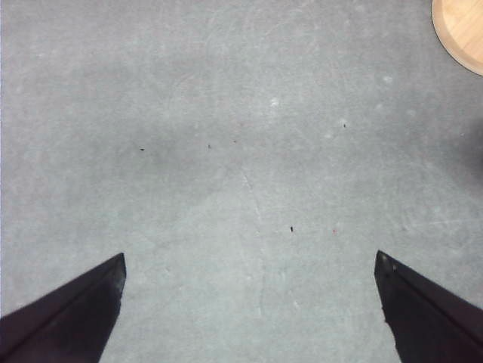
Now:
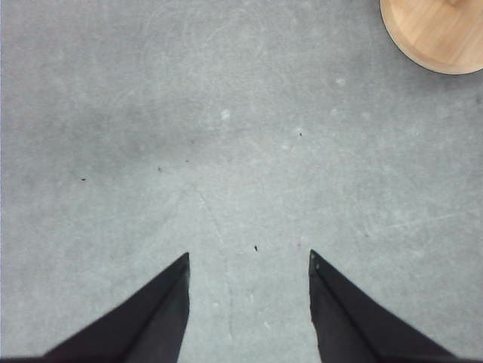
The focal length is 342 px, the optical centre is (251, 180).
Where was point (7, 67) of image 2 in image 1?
[89, 47]
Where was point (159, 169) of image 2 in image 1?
[209, 146]
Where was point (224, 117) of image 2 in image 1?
[273, 104]
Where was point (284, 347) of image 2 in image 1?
[312, 329]
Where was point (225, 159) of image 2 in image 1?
[270, 143]
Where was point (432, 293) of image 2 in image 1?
[468, 294]
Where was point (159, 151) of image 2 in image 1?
[211, 130]
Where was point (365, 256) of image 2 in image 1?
[401, 249]
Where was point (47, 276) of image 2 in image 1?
[100, 232]
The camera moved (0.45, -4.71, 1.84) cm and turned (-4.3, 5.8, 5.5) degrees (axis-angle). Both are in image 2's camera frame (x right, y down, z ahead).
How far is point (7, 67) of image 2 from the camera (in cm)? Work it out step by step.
In image 1: (89, 47)
Lens distortion: small
With the camera's turn undone = (89, 47) rotated by (4.3, -5.8, -5.5) degrees = (23, 27)
Shift in y = 27 - 67 = -40 px
Pixels from centre = 27 - 180 = -153 px
Depth = (focal length × move down - pixels from centre × move ahead) / shift = (342 × (-4.71) - (-153) × 1.84) / (-40) = (-1610.82 - (-281.52)) / (-40) = -1329.3 / (-40) = 33.2 cm
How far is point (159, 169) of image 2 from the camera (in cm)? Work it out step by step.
In image 1: (209, 146)
Lens distortion: small
With the camera's turn undone = (209, 146) rotated by (4.3, -5.8, -5.5) degrees = (168, 125)
Shift in y = 125 - 169 = -44 px
Pixels from centre = 125 - 180 = -55 px
Depth = (focal length × move down - pixels from centre × move ahead) / shift = (342 × (-4.71) - (-55) × 1.84) / (-44) = (-1610.82 - (-101.2)) / (-44) = -1509.62 / (-44) = 34.3 cm
